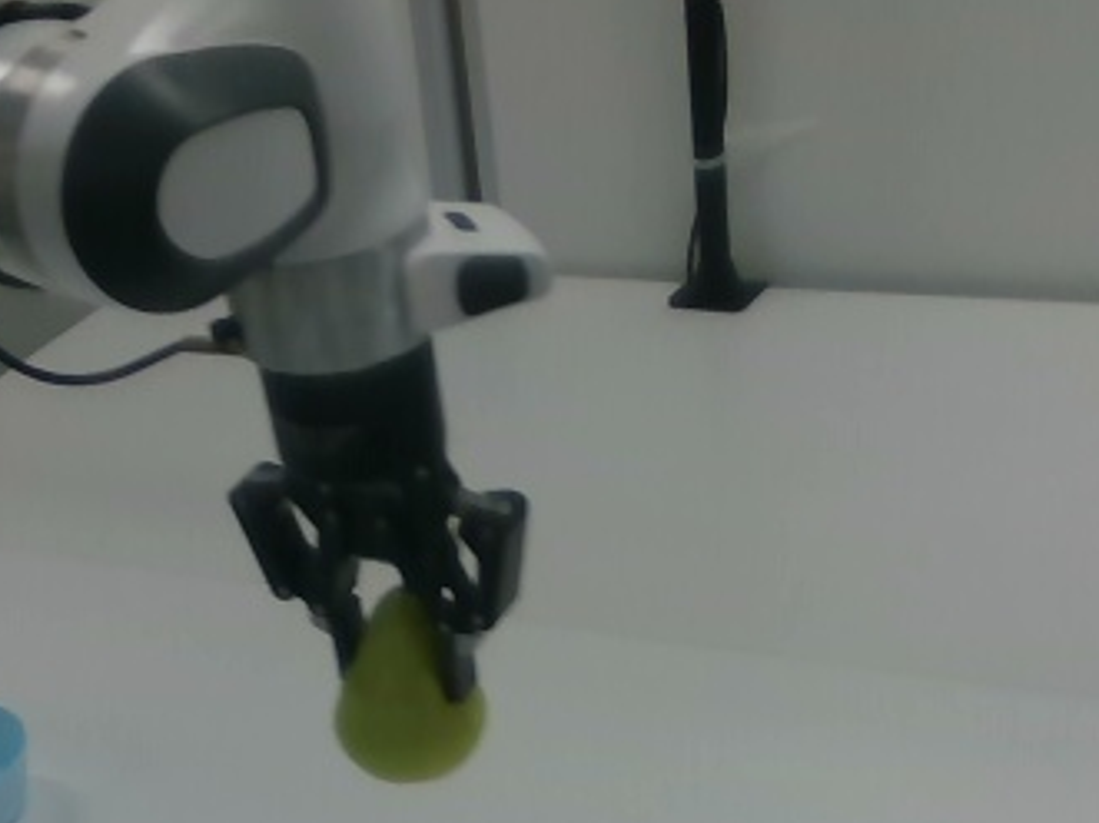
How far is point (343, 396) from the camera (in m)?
0.816
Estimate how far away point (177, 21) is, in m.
0.700
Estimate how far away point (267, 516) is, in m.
0.904
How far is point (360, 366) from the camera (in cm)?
83.6
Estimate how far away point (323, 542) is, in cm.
89.0
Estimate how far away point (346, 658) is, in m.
0.938
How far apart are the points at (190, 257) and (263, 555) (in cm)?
23.1
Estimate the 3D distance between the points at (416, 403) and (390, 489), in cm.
4.6
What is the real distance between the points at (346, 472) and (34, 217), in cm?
18.5
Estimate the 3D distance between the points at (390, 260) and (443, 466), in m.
0.103
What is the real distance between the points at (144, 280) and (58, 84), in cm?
7.1
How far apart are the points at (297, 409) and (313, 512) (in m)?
0.074
